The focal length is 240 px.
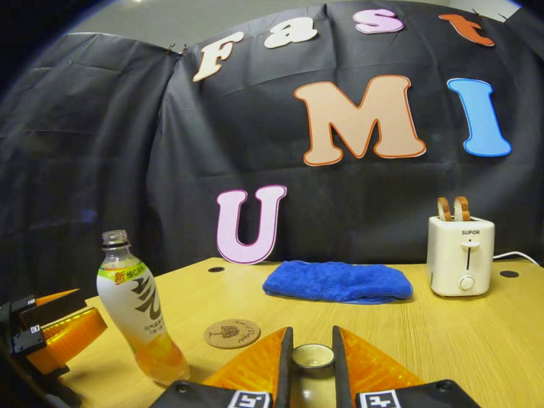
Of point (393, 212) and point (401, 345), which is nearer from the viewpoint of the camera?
point (401, 345)

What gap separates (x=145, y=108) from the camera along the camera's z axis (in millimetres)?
1030

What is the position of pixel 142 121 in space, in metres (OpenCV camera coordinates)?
(-0.715, -0.517, 1.028)

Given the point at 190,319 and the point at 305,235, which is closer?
the point at 190,319

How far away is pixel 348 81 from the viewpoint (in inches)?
26.54

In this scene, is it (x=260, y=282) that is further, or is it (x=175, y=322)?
(x=260, y=282)

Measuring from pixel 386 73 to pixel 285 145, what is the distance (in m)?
0.47

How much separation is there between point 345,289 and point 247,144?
2.264 ft

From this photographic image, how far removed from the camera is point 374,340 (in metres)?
0.26

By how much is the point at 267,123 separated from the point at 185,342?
0.81m

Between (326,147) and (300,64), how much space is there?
17.11 inches

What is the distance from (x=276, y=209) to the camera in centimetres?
82.9

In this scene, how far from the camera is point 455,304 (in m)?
0.29

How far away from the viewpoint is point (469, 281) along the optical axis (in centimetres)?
28.8

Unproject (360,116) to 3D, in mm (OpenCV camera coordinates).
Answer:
(266, -329, 655)

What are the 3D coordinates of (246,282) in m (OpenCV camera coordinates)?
(-0.077, 0.247, 0.616)

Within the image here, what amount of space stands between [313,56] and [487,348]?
1.08m

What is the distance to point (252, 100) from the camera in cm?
86.5

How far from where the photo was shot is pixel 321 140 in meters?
0.73

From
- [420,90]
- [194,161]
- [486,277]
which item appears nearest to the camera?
[486,277]

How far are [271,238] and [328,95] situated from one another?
607 millimetres

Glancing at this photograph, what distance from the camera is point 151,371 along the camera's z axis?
0.508ft

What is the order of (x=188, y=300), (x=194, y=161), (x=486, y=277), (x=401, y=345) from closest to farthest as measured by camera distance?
(x=401, y=345) → (x=486, y=277) → (x=188, y=300) → (x=194, y=161)
